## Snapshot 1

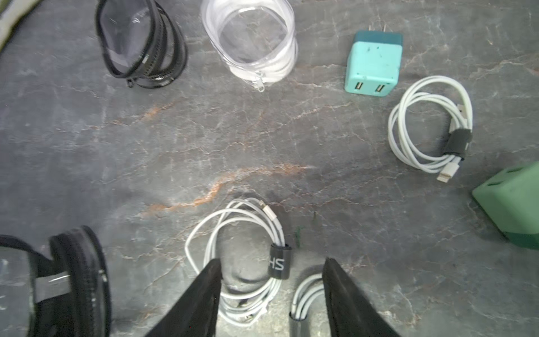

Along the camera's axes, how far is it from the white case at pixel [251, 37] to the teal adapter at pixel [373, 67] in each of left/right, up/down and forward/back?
111 mm right; 56 mm down; 53 mm back.
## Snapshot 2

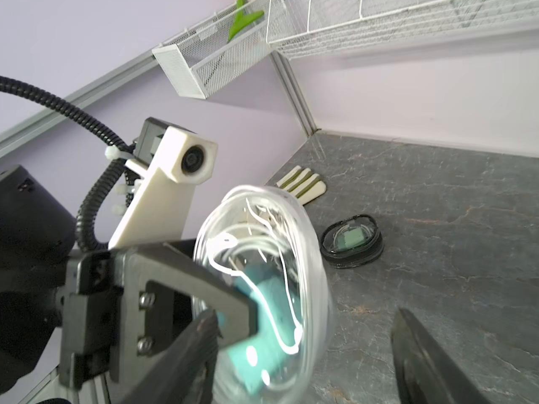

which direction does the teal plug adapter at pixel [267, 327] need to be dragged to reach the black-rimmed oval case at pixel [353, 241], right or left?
Right.
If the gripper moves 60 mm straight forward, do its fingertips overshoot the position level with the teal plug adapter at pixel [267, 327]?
Yes.
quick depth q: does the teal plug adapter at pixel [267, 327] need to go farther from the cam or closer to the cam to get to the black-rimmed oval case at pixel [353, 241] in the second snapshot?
Farther.
